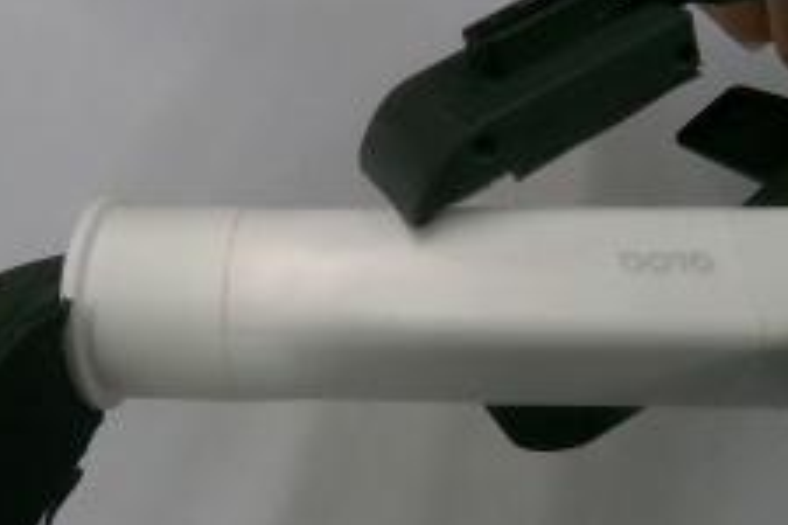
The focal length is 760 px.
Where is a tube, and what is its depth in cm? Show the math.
Pixel: (464, 306)
Opposite edges: (465, 218), (465, 400)
Span in pixels = 400 - 218 = 182 px
Actual span ≈ 2.0 cm
Depth = focal length * actual span / span in pixels = 760 * 2.0 / 182 = 8.4 cm
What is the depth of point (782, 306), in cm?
7.5
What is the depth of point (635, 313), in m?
0.076
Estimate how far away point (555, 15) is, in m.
0.091
